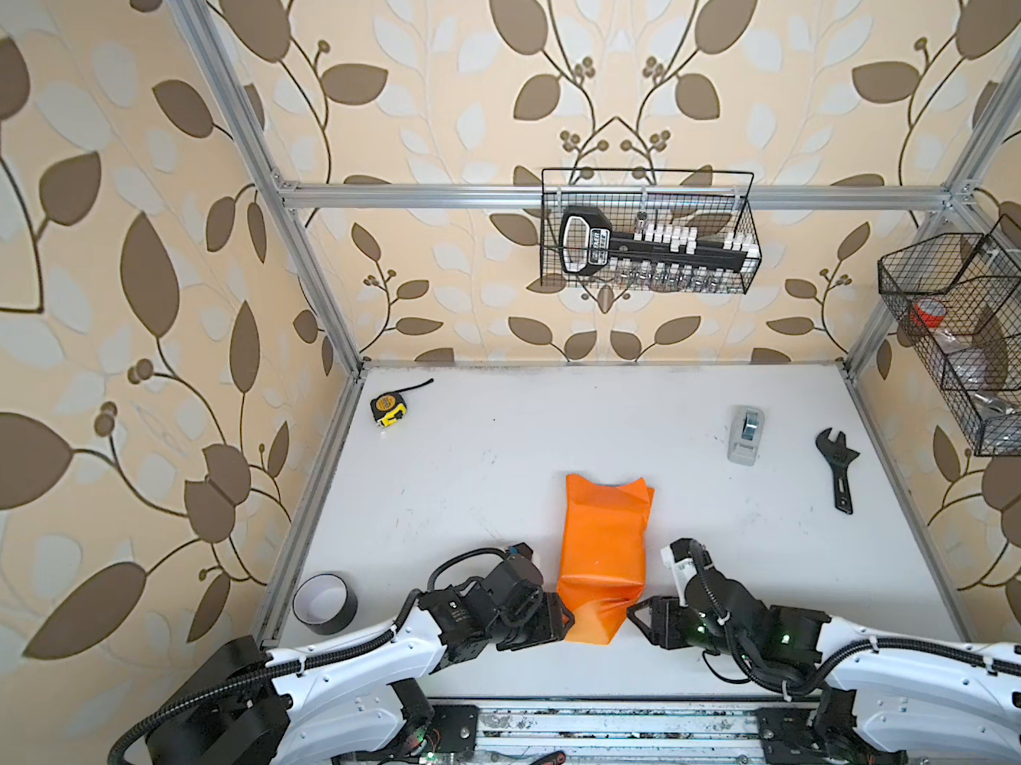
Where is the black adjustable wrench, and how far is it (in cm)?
(837, 451), 105.8 cm
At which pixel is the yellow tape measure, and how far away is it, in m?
(386, 408), 1.103 m
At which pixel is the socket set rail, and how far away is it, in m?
(589, 246), 0.861 m
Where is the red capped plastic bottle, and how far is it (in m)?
(930, 312), 0.890 m
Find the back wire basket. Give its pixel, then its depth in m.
(602, 230), 0.832 m
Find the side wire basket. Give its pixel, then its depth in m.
(992, 321), 0.816 m
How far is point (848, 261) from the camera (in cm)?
104.7
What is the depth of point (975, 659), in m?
0.477
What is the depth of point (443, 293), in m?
1.117
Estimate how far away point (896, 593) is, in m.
0.881
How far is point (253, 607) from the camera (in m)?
0.918
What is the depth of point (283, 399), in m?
0.994
